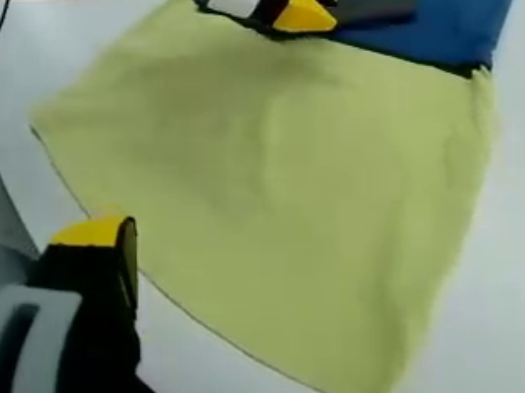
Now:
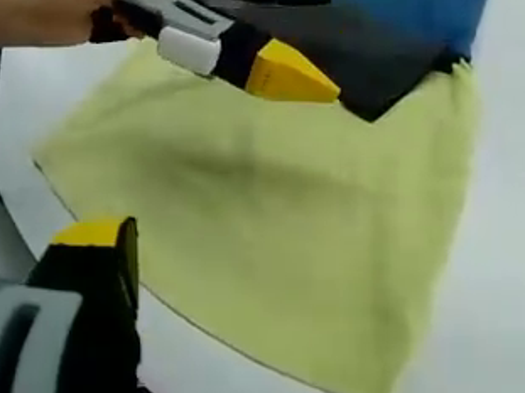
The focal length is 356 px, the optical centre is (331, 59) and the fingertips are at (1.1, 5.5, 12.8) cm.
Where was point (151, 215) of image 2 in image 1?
[151, 198]
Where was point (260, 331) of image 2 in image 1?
[261, 328]
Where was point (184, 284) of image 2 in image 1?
[184, 274]
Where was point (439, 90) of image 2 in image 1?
[458, 95]
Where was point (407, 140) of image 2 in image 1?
[422, 143]
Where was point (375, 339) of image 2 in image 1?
[375, 341]
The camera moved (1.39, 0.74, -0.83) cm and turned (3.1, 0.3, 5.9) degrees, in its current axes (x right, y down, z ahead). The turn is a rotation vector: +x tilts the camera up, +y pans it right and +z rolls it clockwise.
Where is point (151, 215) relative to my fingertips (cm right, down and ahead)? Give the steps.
In image 1: (151, 198)
Lens distortion: too large to triangulate
Depth ~ 20.4 cm
Right of the camera ~ -12.3 cm
Down from the camera ~ 10.7 cm
From the fingertips = (right, down, depth) - fingertips = (-12.3, 10.7, 20.4) - (1.1, 5.5, 12.8) = (-13.4, 5.2, 7.6) cm
Between the fingers? no
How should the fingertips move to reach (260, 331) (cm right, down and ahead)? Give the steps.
In image 1: (261, 328)
Lens distortion: significant, but it mostly cancels in the depth
Corrected for the turn = (261, 328) rotated by (-3.1, -0.3, -5.9) degrees = (286, 366)
Parallax in y = 366 - 331 = 35 px
Pixels from centre = 366 - 59 = 307 px
Depth = (focal length * move down - pixels from centre * move ahead) / parallax = (356 * 0.74 - 307 * (-0.83)) / 35 = (263.44 - (-254.81)) / 35 = 518.25 / 35 = 14.8 cm
Right of the camera ~ -3.8 cm
Down from the camera ~ 14.7 cm
From the fingertips = (right, down, depth) - fingertips = (-3.8, 14.7, 14.8) - (1.1, 5.5, 12.8) = (-4.9, 9.2, 2.0) cm
Between the fingers? no
